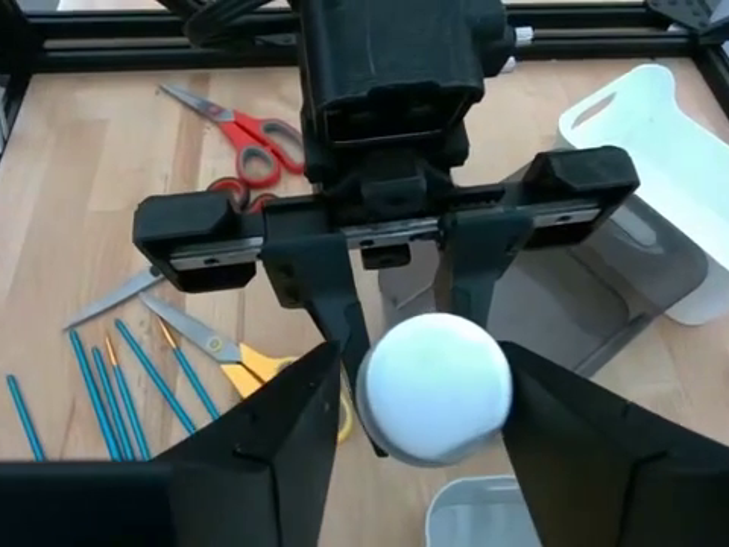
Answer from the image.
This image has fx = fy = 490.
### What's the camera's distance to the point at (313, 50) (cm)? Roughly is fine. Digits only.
14

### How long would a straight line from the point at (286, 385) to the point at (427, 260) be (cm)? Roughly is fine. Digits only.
31

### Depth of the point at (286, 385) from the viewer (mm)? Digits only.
81

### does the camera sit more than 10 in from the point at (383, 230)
no

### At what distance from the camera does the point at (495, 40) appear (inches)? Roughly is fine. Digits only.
6

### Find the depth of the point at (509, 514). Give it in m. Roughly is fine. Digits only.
0.32

